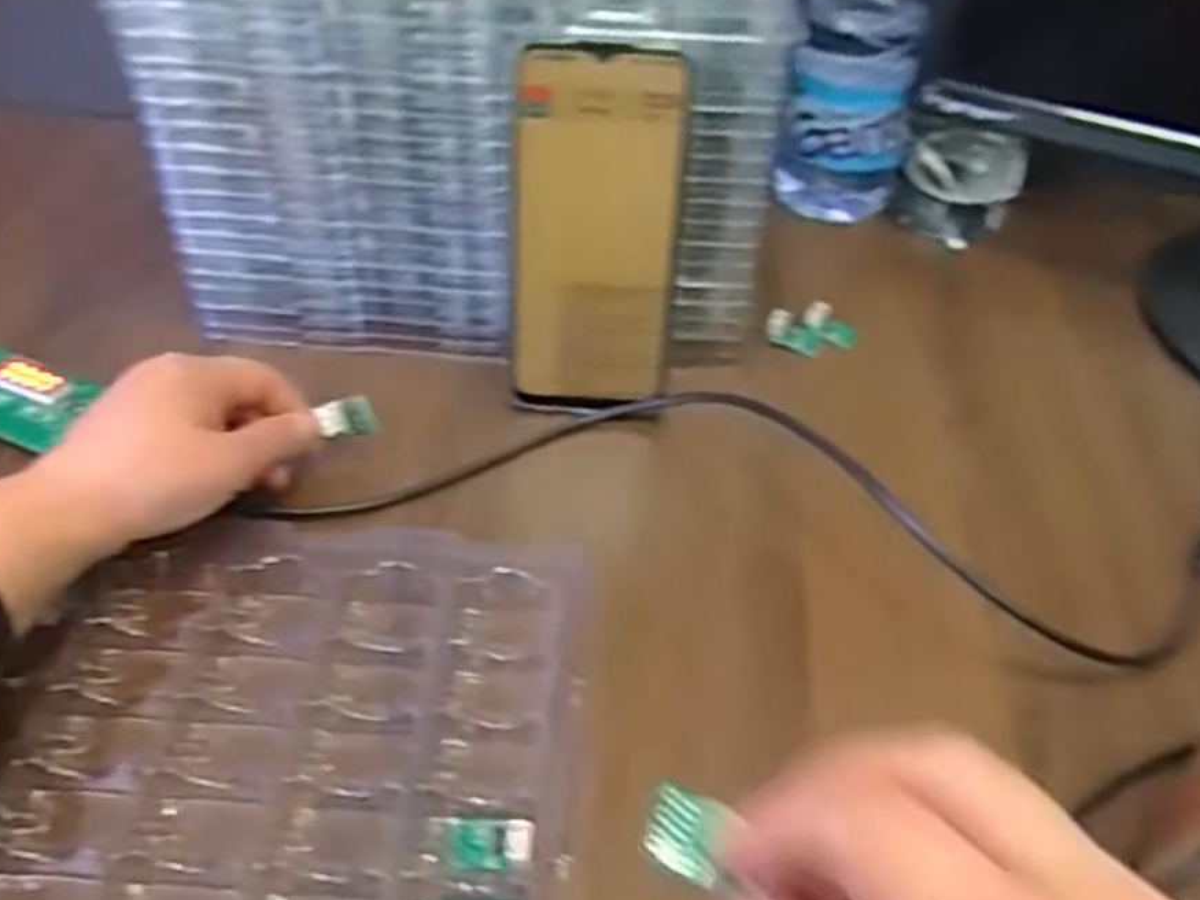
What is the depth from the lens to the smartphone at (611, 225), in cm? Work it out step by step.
Edges: (601, 43), (594, 407)
Actual span parallel to the image plane ≈ 16.1 cm
Span in the image = √((601 − 594)² + (407 − 43)²) = 364 px
Focal length ≈ 1010 px
Distance = focal length × actual span / span in the image = 1010 × 16.1 / 364 = 44.7 cm
